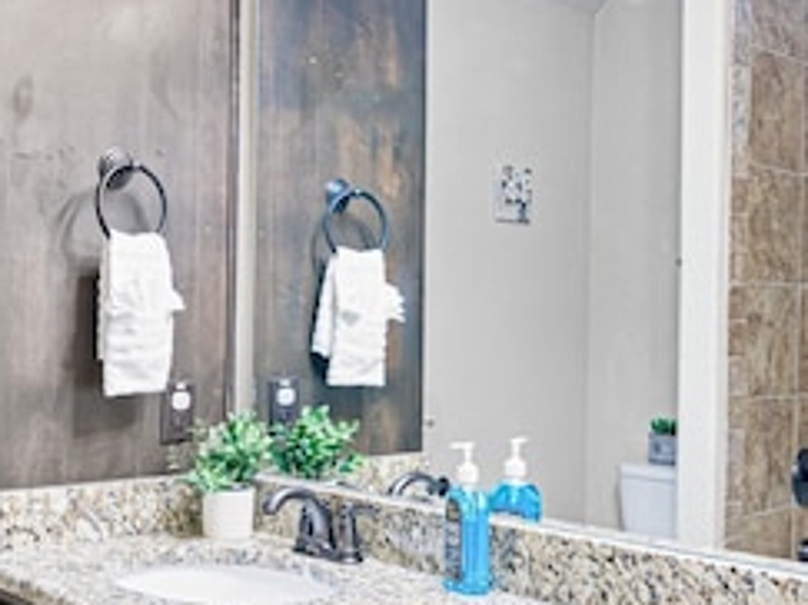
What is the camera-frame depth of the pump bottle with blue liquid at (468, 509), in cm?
175.8
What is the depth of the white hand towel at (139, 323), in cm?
212.3
